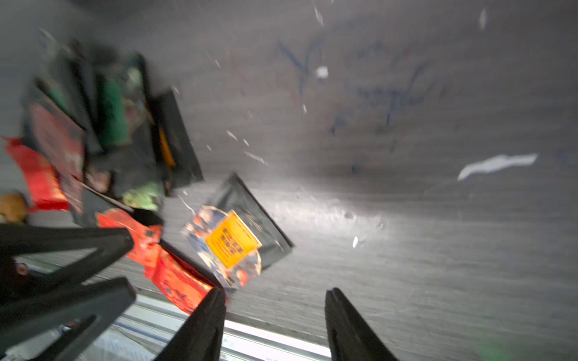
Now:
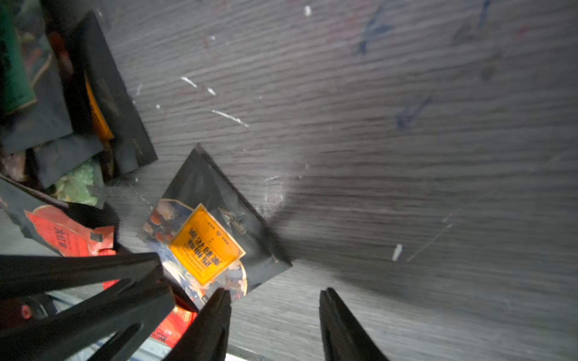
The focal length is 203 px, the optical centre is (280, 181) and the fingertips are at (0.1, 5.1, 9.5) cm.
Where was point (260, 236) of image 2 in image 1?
[272, 233]
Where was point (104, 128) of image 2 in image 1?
[169, 158]
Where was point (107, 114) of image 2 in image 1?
[172, 150]
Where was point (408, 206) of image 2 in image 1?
[359, 214]
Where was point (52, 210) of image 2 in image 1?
[119, 212]
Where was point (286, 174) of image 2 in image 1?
[289, 194]
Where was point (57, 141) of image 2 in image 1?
[136, 166]
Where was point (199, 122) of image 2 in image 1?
[235, 159]
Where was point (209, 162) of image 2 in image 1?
[241, 184]
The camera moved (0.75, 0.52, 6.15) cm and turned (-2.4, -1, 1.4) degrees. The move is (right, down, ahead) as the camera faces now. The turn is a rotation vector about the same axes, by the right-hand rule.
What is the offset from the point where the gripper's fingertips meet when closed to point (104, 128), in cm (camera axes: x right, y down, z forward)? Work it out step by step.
In image 1: (169, 158)
Lens distortion: small
Corrected for the turn = (169, 158) rotated by (2.4, 1, -1.4) degrees = (172, 152)
Parallax in x = 172 - 104 = 68 px
Pixels from centre = 172 - 280 = -108 px
Depth = (focal length * move right - pixels from centre * move ahead) / parallax = (203 * 0.75 - (-108) * 6.15) / 68 = (152.25 - (-664.2)) / 68 = 816.45 / 68 = 12.0 cm
Right of the camera: about -10.5 cm
Down from the camera: about -3.0 cm
From the fingertips = (right, down, depth) - fingertips = (-10.5, -3.0, 12.0) - (0.1, 5.1, 9.5) = (-10.6, -8.1, 2.5) cm
Between the fingers? no
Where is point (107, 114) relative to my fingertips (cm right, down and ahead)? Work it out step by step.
In image 1: (172, 150)
Lens distortion: small
Corrected for the turn = (172, 150) rotated by (2.4, 1, -1.4) degrees = (175, 144)
Parallax in x = 175 - 107 = 68 px
Pixels from centre = 175 - 280 = -105 px
Depth = (focal length * move right - pixels from centre * move ahead) / parallax = (203 * 0.75 - (-105) * 6.15) / 68 = (152.25 - (-645.75)) / 68 = 798 / 68 = 11.7 cm
Right of the camera: about -10.1 cm
Down from the camera: about -3.6 cm
From the fingertips = (right, down, depth) - fingertips = (-10.1, -3.6, 11.7) - (0.1, 5.1, 9.5) = (-10.2, -8.7, 2.2) cm
Between the fingers? no
